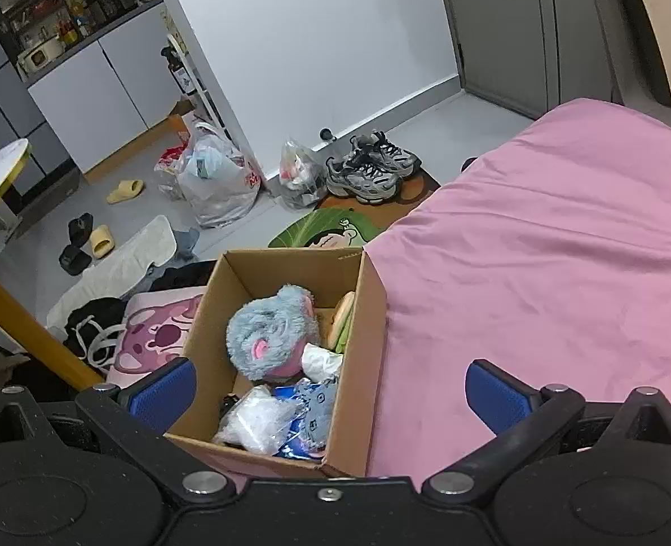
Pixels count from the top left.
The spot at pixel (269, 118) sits 4.2 feet from the camera.
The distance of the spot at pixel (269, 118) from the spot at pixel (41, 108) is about 5.0 feet.
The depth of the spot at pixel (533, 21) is 3.4 feet.
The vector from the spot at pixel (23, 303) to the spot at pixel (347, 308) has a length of 6.3 feet.
